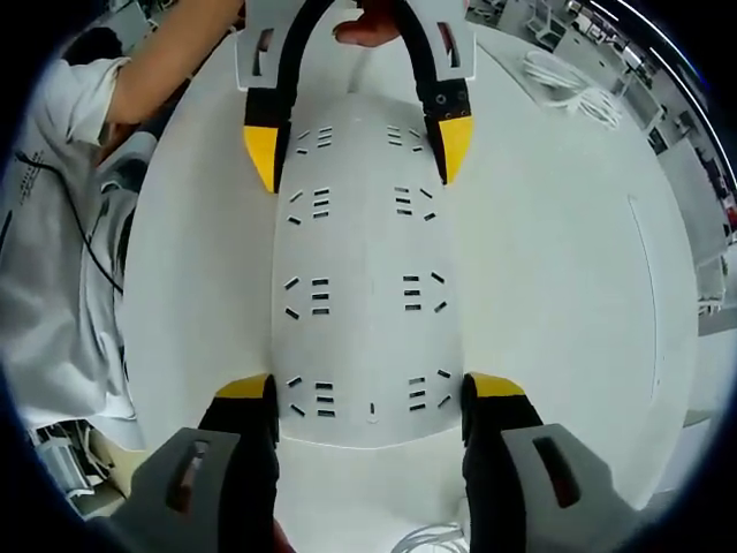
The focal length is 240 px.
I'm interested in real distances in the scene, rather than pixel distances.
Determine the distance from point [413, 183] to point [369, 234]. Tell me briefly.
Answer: Roughly 1.6in in a straight line.
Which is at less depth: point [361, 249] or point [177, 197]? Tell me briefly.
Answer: Looks like point [361, 249].
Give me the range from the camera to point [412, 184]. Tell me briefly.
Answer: Looks like 4.8in.
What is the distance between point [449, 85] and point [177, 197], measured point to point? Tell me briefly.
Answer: About 8.0in.
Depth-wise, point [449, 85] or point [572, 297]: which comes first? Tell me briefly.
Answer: Looks like point [449, 85].
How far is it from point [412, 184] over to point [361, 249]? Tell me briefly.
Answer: Straight line: 1.9in.
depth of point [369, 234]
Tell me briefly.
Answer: Around 4.3in.
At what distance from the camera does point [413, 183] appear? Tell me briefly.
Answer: Around 4.8in.
